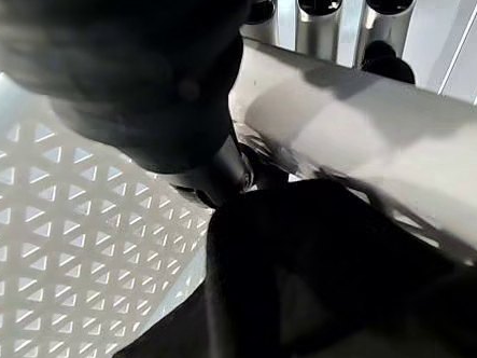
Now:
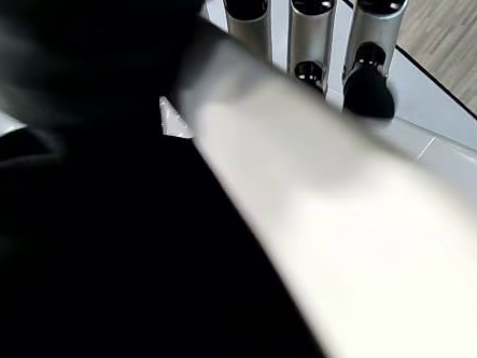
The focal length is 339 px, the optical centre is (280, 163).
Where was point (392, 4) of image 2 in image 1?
on the gripper
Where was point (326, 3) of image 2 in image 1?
on the gripper
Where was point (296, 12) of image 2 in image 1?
on the gripper
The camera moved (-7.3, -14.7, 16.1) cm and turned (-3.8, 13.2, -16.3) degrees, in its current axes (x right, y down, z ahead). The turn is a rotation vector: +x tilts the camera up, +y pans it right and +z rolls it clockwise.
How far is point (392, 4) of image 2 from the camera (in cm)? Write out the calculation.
In image 1: it moves with the camera, so can't triangulate
Depth ≈ 11.6 cm
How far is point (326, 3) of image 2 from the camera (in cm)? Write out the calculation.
In image 1: it moves with the camera, so can't triangulate
Depth ≈ 12.3 cm
